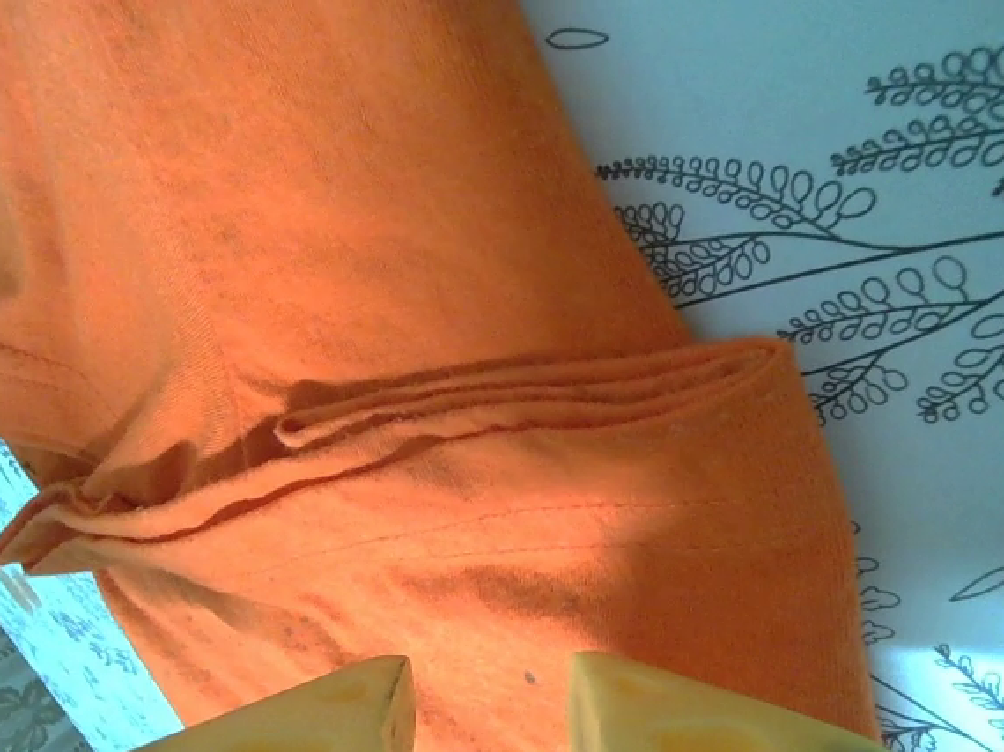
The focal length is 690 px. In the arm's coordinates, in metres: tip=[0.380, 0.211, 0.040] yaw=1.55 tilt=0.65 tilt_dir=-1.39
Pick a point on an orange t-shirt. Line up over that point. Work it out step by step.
Orange t-shirt: pixel (354, 265)
Going straight down, the gripper lands at: (562, 600)
Offset right in the picture ≈ -0.038 m
Offset up in the picture ≈ 0.045 m
Picture right, in the arm's axes = (cos(yaw), sin(yaw)) = (cos(1.55), sin(1.55)) = (0.021, 1.000)
Picture up, in the arm's axes = (-sin(yaw), cos(yaw)) = (-1.000, 0.021)
Move = offset right × picture right + offset up × picture up = -0.038 × (0.021, 1.000) + 0.045 × (-1.000, 0.021) = (-0.046, -0.037) m
New position = tip + move = (0.380, 0.211) + (-0.046, -0.037) = (0.334, 0.174) m
Distance to move = √((-0.046)² + (-0.037)²) = 0.059 m
Lined up before the move (within 0.02 m)? 0.059 ≥ 0.02, so no
